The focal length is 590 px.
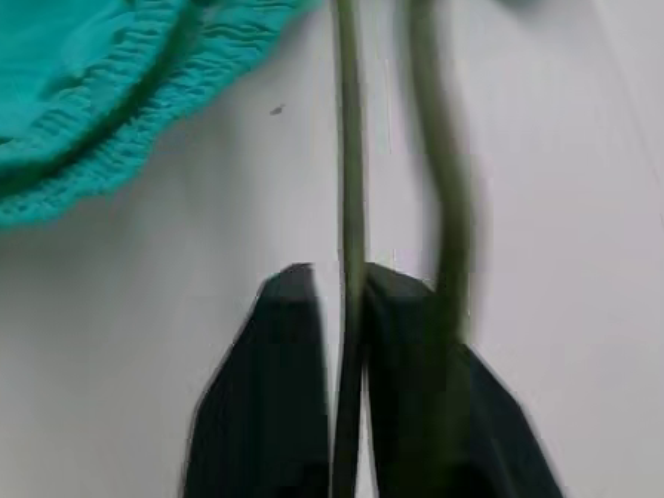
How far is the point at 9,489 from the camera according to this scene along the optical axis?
15.6 centimetres

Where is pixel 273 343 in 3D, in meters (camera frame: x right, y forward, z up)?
(-0.007, 0.074, -0.012)

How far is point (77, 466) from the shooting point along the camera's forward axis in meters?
0.164

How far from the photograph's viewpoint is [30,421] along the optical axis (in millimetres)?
159

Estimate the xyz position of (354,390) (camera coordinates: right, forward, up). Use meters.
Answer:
(0.003, 0.086, -0.020)

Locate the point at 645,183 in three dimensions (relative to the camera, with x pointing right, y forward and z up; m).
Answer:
(0.174, 0.339, 0.037)

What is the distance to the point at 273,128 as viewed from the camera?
0.188 m

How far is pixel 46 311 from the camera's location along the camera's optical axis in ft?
0.521

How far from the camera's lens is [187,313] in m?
0.177

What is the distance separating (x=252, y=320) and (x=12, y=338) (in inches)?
4.37

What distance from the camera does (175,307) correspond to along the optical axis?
0.576 feet

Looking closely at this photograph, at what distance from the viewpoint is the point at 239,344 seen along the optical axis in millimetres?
76

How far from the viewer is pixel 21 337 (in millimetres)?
157

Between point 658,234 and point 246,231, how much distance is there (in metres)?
0.257

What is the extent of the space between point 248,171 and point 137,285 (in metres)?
0.050

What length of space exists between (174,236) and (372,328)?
109 mm
